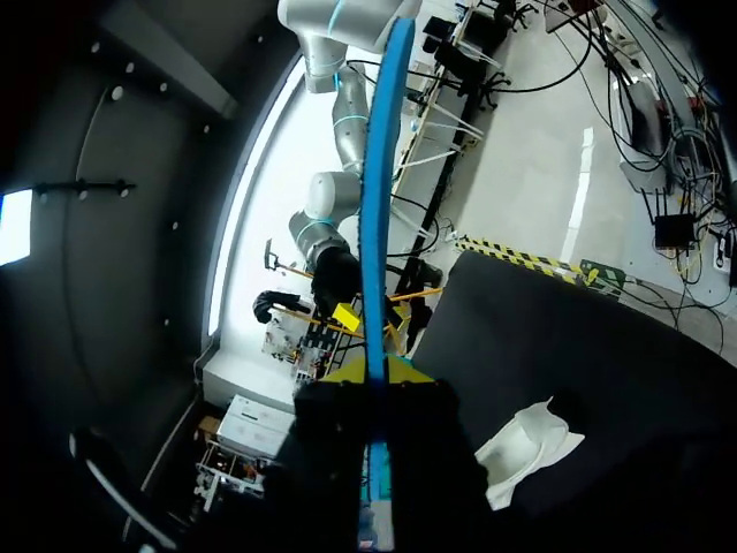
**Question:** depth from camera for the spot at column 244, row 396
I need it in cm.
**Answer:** The depth is 280.5 centimeters.

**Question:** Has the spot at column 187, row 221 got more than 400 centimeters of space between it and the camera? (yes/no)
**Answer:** no

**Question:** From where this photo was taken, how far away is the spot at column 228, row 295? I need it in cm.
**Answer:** Its depth is about 313.4 centimeters.

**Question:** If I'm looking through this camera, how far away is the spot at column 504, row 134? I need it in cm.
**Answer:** 192.5 centimeters from the camera.

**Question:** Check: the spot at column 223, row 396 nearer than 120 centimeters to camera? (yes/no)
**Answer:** no

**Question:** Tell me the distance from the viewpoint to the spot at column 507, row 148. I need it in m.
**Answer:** Maybe 1.853 meters.

